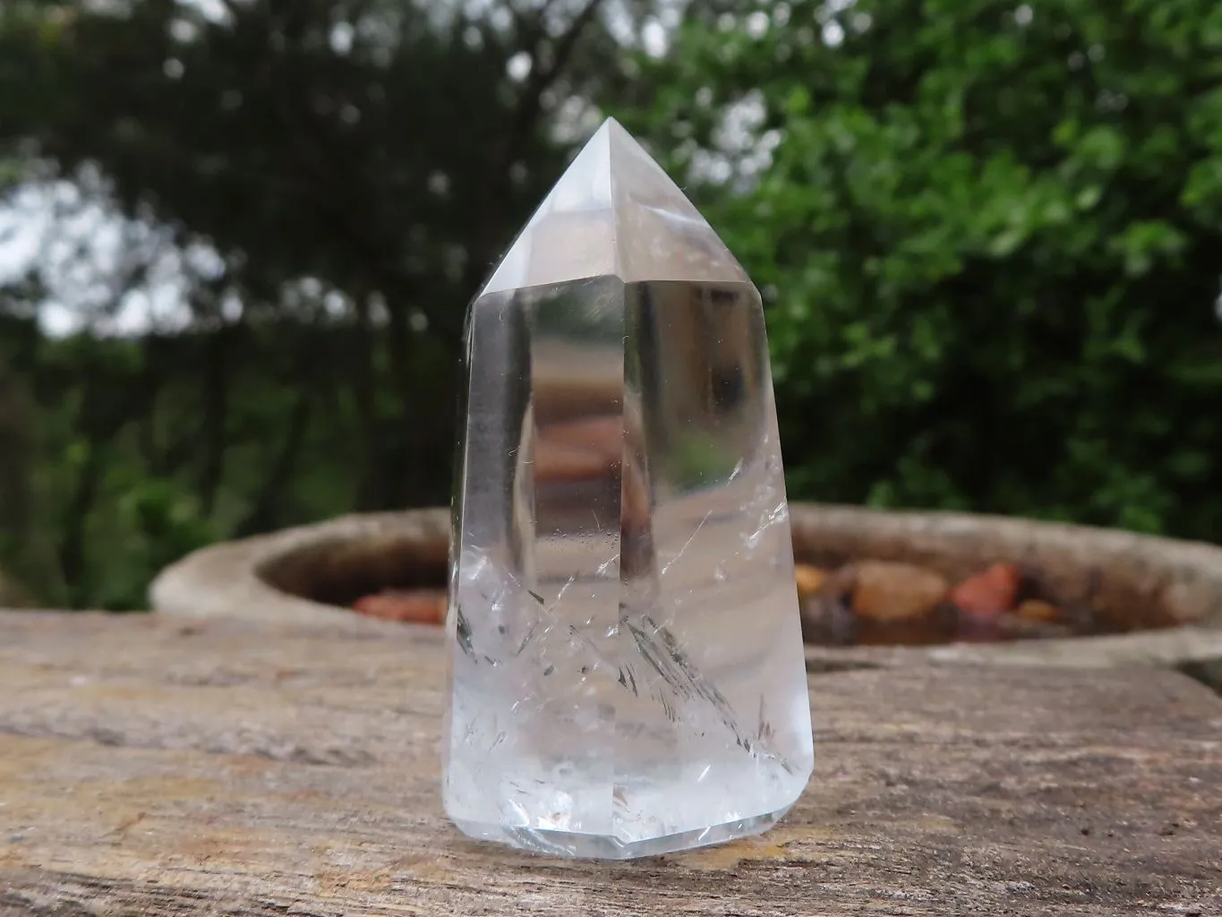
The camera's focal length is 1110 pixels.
1. What is the distance between the camera and the red stone at (988, 591), in m? Reply in plain English.
It's about 0.452 m away.
2. Let me know whether the spot at pixel (521, 361) is farther from the camera than 0.1 m.
Yes
3. The spot at pixel (909, 441) nearer to the lens than the spot at pixel (633, 720)?
No
4. Not the pixel distance, the real one: how far is the red stone at (988, 591) from the spot at pixel (909, 441), in m? Reply in plain English.
It's about 0.178 m.
5. Tell me the distance from the viewpoint to the spot at pixel (701, 348). In m, please. Reply in plain English.
It's roughly 0.222 m from the lens.
6. Calculate the distance from the spot at pixel (521, 361) to the spot at pixel (633, 720). In m, please. Reply in plain English.
That's roughly 0.074 m.
